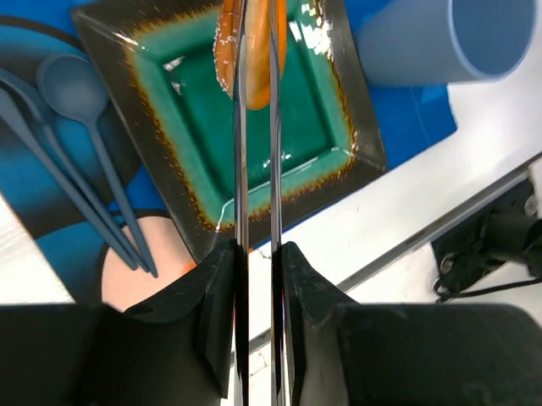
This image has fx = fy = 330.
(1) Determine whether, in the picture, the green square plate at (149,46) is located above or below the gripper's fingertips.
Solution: Above.
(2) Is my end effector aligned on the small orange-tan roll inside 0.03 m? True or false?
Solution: False.
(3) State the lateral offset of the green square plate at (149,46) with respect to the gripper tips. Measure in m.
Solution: 0.082 m left.
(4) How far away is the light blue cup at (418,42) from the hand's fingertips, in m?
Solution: 0.186 m.
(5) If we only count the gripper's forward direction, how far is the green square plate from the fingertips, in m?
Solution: 0.155 m.
